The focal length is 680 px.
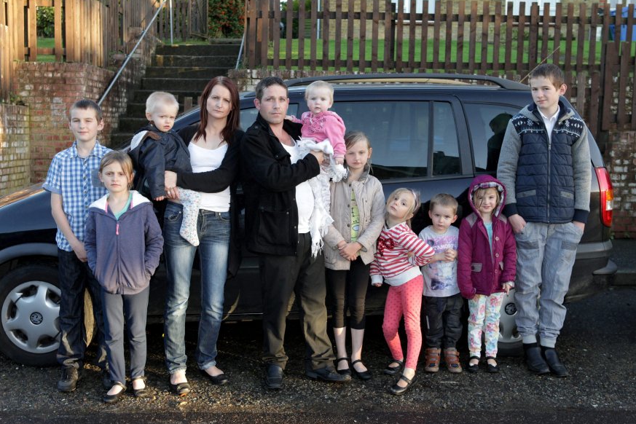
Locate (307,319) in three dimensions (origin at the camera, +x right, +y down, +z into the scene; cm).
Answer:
(-6, 65, 411)

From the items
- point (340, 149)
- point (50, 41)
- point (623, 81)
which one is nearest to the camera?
point (340, 149)

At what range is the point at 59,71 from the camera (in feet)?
30.5

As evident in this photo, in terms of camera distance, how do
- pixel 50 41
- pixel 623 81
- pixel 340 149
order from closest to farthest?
1. pixel 340 149
2. pixel 623 81
3. pixel 50 41

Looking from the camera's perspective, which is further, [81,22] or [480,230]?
[81,22]

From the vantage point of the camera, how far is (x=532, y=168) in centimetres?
430

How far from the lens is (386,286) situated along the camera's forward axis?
4.46 metres

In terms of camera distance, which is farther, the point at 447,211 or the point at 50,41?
the point at 50,41

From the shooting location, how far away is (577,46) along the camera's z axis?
9.09 meters

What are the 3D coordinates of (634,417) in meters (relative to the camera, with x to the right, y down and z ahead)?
(1.73, 1.12, 3.73)

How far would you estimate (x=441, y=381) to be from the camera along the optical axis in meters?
4.24

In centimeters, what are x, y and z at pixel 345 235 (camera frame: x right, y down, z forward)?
(17, 14, 412)

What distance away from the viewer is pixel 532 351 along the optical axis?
4443mm

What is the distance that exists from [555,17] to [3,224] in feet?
24.7

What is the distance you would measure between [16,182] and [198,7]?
1134 cm

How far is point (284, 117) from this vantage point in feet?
13.1

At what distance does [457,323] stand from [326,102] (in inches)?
66.9

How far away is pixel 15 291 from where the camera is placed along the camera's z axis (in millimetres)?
4283

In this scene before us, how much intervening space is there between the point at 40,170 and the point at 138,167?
6.31m

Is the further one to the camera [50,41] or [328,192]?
[50,41]

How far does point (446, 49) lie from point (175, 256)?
6416mm

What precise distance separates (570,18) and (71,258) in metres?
7.60

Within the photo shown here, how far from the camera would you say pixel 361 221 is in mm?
4123
